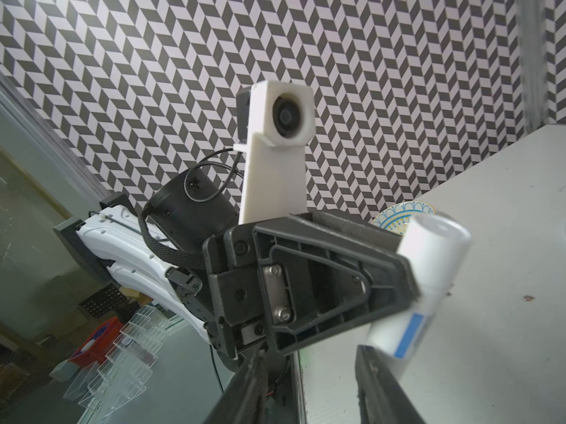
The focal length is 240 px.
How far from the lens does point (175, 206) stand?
20.8cm

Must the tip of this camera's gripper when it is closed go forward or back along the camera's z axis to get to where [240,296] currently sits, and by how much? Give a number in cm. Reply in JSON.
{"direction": "forward", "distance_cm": 4.1}

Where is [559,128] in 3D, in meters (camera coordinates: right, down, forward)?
(0.649, -0.186, 0.518)

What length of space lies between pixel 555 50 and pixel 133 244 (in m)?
0.854

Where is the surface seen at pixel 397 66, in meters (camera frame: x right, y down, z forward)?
(0.246, -0.289, 0.502)

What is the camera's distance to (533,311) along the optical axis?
26.3 centimetres

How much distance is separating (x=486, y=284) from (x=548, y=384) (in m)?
0.129

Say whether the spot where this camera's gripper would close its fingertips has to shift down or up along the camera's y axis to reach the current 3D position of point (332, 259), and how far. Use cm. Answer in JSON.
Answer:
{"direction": "up", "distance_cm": 3.4}

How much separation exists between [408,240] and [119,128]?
0.600 m

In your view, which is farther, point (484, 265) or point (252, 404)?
point (484, 265)

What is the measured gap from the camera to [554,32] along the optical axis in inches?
18.12

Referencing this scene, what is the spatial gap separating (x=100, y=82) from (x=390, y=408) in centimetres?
62.4

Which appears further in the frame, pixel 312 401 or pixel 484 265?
pixel 484 265

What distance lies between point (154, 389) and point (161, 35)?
0.648m

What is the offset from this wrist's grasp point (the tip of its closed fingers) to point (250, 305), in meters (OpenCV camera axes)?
(-0.025, -0.005, 0.042)

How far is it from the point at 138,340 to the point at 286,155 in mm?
683

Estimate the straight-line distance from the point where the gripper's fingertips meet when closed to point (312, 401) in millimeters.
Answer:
295

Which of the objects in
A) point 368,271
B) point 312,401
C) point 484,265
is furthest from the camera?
point 484,265

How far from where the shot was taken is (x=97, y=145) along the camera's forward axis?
0.526 meters

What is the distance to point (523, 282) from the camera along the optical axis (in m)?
0.295

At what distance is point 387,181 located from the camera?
0.598 metres

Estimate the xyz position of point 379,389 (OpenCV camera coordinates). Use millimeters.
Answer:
(28, 47, 64)

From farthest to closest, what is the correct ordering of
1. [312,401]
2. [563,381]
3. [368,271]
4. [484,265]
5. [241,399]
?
1. [484,265]
2. [312,401]
3. [563,381]
4. [368,271]
5. [241,399]

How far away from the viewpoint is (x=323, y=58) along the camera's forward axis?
48.5 centimetres

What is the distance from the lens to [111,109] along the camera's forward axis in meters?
0.502

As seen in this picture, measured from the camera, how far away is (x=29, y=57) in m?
0.462

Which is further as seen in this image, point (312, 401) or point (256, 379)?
point (312, 401)
